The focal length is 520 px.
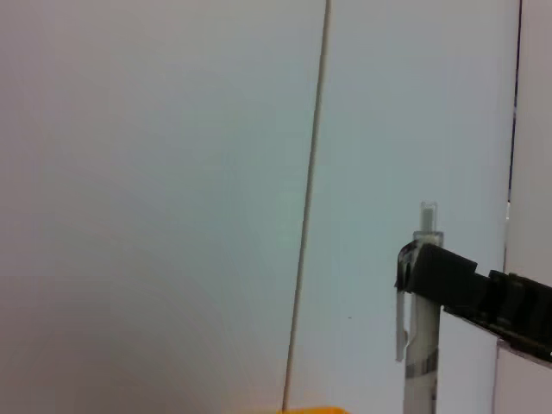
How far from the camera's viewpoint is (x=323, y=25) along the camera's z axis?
52.5 centimetres

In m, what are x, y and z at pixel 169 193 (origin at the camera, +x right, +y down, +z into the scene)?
(-0.080, -0.013, 0.420)

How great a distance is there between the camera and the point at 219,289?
45.0 centimetres

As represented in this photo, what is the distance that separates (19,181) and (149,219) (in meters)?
0.10

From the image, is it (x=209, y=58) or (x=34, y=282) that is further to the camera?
(x=209, y=58)

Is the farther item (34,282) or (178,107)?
(178,107)

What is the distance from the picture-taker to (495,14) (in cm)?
73.1

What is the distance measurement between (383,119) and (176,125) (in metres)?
0.26

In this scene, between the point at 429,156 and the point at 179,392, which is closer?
the point at 179,392

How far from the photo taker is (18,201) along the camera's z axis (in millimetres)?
354

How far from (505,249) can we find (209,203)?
0.49m

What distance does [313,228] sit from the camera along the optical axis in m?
0.52

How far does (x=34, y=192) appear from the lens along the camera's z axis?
0.36 meters

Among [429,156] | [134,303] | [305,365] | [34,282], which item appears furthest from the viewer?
[429,156]

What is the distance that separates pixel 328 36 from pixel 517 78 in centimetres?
38.0

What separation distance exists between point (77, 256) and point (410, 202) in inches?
15.08

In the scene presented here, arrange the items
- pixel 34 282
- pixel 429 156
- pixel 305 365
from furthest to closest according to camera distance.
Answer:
1. pixel 429 156
2. pixel 305 365
3. pixel 34 282

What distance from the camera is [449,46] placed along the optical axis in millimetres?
663

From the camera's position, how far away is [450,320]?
66.2cm

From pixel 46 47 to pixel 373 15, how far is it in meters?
0.35

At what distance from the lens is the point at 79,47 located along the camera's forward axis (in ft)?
1.24

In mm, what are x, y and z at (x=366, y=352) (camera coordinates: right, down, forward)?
(104, 154, 567)

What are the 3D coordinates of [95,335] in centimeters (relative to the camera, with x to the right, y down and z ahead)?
(-12.7, 9.2, 38.5)
